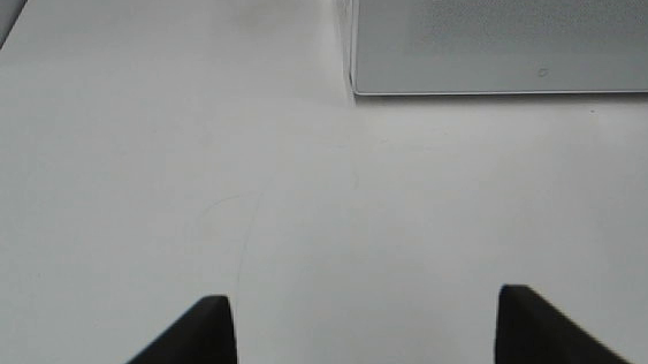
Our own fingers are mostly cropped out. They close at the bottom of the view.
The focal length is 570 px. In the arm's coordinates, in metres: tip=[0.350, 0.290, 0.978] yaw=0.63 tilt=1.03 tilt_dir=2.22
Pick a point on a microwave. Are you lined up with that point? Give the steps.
Microwave: at (441, 22)
Going straight down, the gripper lands: below the picture
Gap right in the picture ≈ 0.060 m
Gap up in the picture ≈ 0.351 m
Picture right, in the arm's axes = (cos(yaw), sin(yaw)) = (cos(0.63), sin(0.63)) = (0.808, 0.589)
Picture up, in the arm's axes = (-sin(yaw), cos(yaw)) = (-0.589, 0.808)
Move = gap right × picture right + gap up × picture up = 0.060 × (0.808, 0.589) + 0.351 × (-0.589, 0.808) = (-0.158, 0.319) m
Target = tip + move = (0.350, 0.290) + (-0.158, 0.319) = (0.192, 0.609) m
Length of the move = √((-0.158)² + 0.319²) = 0.356 m
Lined up (within 0.02 m)? 0.356 ≥ 0.02, so no
